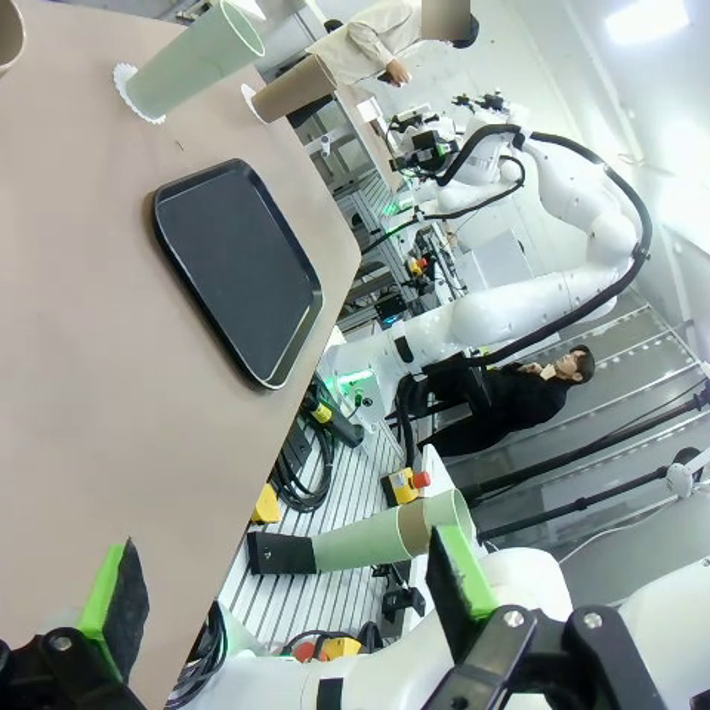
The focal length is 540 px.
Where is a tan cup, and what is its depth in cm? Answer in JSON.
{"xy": [305, 82], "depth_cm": 92.9}
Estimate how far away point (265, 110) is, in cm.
97.2
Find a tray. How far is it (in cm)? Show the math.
Location: (227, 237)
Opposite edges: (188, 176), (298, 352)
Apparent size = √((298 - 188)² + (352 - 176)²) = 208 px
True size ≈ 26.3 cm
Depth = focal length · true size / apparent size = 540 · 26.3 / 208 = 68.3 cm
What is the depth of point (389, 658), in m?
0.417
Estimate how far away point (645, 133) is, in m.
3.274
